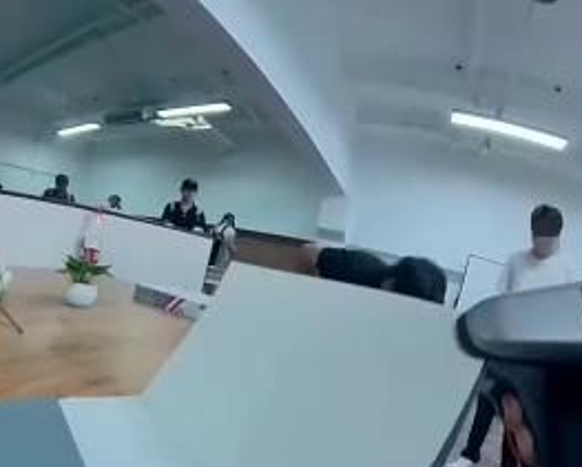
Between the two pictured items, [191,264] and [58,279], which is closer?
[58,279]

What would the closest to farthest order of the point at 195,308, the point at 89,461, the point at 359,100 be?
the point at 89,461, the point at 195,308, the point at 359,100

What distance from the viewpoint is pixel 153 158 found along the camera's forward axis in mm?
5559

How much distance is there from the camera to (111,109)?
5.023 metres

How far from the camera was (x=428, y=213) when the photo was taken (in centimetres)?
491.8

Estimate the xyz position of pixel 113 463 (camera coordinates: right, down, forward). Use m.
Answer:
(-0.091, 0.130, 0.141)

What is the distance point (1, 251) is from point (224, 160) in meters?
5.032

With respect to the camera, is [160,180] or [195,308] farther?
[160,180]

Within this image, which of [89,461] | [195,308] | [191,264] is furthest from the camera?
[191,264]

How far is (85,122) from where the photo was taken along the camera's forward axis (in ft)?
16.314

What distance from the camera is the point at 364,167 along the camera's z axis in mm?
5143

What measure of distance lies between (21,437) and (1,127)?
19.834 ft

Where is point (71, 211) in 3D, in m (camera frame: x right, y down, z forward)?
(-0.670, -0.111, 0.942)

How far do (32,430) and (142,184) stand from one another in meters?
5.760

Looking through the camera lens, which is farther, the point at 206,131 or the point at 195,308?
the point at 206,131

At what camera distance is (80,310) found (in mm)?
462

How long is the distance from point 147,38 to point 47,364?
4302 millimetres

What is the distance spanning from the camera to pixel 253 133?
562.1 centimetres

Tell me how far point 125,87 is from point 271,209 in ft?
9.135

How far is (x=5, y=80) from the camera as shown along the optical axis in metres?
3.720

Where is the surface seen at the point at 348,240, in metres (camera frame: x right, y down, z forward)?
(0.774, 0.080, 4.978)

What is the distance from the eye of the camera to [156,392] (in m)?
0.238

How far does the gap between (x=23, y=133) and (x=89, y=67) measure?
5.744 ft
